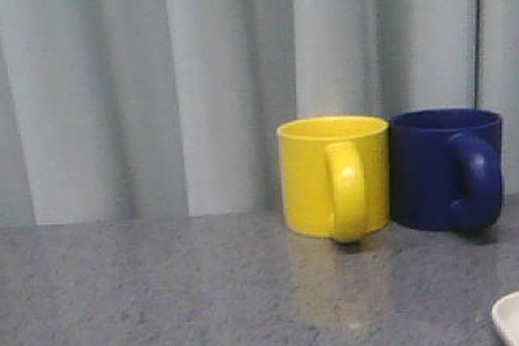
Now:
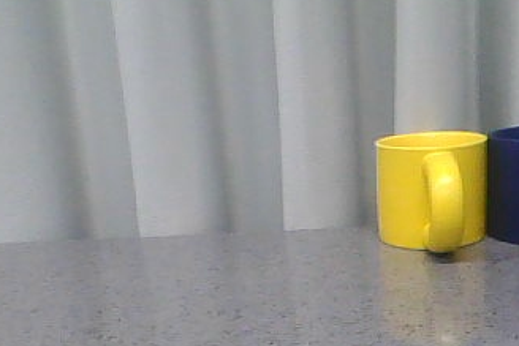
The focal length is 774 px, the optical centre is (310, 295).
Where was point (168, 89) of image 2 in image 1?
[59, 71]
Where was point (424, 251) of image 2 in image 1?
[330, 240]
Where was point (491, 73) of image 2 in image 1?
[391, 56]
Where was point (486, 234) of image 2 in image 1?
[390, 219]
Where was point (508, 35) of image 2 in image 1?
[407, 18]
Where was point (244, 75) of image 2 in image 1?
[140, 56]
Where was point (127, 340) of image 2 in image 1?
out of view
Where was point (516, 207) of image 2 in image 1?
[418, 194]
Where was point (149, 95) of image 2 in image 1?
[39, 78]
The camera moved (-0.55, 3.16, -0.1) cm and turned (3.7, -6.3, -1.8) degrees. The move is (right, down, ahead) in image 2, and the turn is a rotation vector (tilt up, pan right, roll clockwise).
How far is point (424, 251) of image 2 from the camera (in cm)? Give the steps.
In image 1: (330, 240)
Lens distortion: small
Without the rotation = (330, 240) rotated by (-3.7, 6.3, 1.8) degrees = (417, 292)
Shift in y = 292 − 251 = 41 px
Pixels from centre = 292 − 295 = -3 px
Depth = (focal length × move down − pixels from centre × move ahead) / shift = (774 × 3.16 − (-3) × (-0.1)) / 41 = (2445.84 − 0.3) / 41 = 2445.54 / 41 = 59.6 cm
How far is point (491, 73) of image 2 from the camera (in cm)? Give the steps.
In image 1: (391, 56)
Lens distortion: small
Without the rotation = (391, 56) rotated by (-3.7, 6.3, 1.8) degrees = (483, 110)
Shift in y = 110 − 73 = 37 px
Pixels from centre = 110 − 295 = -185 px
Depth = (focal length × move down − pixels from centre × move ahead) / shift = (774 × 3.16 − (-185) × (-0.1)) / 37 = (2445.84 − 18.5) / 37 = 2427.34 / 37 = 65.6 cm
